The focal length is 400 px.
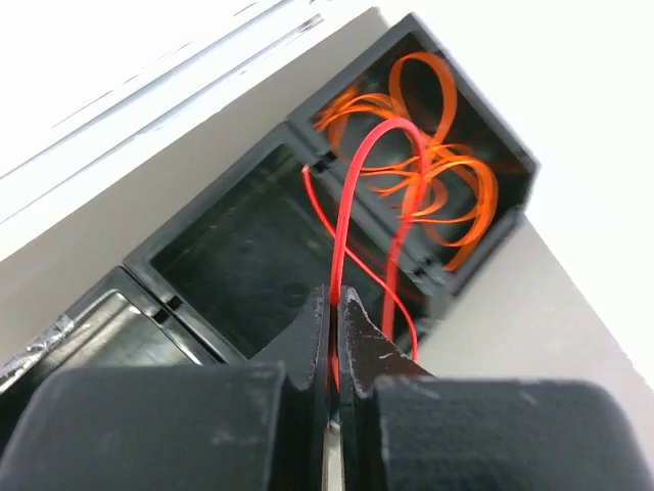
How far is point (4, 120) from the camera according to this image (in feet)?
0.889

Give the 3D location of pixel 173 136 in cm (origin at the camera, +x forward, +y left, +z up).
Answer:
(29.9, 12.0, 8.2)

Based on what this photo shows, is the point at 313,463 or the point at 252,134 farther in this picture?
the point at 252,134

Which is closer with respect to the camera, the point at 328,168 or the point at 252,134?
the point at 328,168

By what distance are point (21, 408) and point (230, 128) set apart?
23.2 cm

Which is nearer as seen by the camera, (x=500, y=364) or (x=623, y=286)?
(x=500, y=364)

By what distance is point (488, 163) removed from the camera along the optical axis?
0.306 metres

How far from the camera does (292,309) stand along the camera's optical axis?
30.6 cm

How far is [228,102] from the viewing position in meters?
0.310

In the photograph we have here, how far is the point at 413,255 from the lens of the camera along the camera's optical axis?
0.249 m

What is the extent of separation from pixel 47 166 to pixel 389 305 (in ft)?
0.908

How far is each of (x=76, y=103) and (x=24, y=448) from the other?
0.343 meters

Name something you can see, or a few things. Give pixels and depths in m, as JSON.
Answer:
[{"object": "black bin", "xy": [225, 256], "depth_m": 0.295}]

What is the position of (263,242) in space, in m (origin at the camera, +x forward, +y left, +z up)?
(0.304, 0.053, 0.002)

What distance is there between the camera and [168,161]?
0.964ft

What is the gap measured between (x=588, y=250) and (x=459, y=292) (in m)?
0.177

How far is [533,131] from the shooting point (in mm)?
350

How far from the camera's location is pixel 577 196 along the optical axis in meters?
0.359
